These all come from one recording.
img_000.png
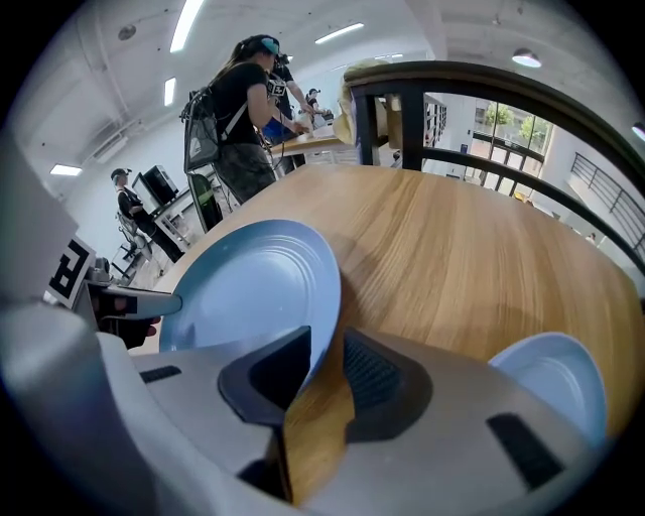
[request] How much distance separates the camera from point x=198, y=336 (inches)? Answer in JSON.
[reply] {"estimate_in": 5.6}
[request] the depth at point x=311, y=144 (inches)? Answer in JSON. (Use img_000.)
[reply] {"estimate_in": 32.0}
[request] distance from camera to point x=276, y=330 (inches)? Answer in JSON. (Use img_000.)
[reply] {"estimate_in": 5.3}
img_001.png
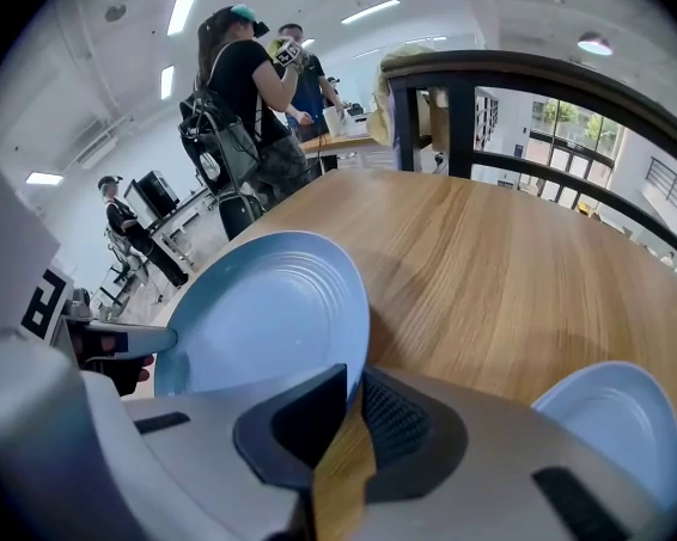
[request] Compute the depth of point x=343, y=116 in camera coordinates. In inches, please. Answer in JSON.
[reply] {"estimate_in": 39.4}
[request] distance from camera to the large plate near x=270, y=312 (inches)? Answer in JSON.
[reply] {"estimate_in": 6.9}
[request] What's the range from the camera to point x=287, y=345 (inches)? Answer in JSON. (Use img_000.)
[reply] {"estimate_in": 2.9}
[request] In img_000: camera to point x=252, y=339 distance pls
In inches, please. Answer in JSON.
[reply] {"estimate_in": 5.3}
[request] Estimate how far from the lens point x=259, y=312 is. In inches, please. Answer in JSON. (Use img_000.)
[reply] {"estimate_in": 6.2}
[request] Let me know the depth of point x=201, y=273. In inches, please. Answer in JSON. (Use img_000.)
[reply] {"estimate_in": 7.7}
